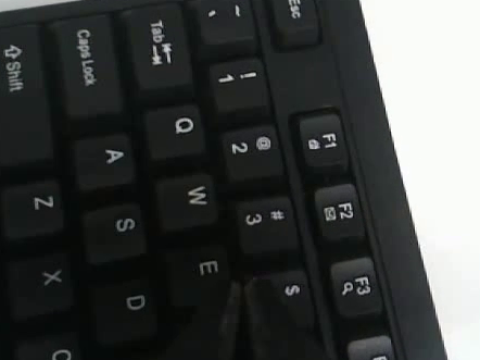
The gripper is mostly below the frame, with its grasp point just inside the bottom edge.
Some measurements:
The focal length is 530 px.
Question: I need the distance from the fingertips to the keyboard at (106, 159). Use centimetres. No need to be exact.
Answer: approx. 6 centimeters

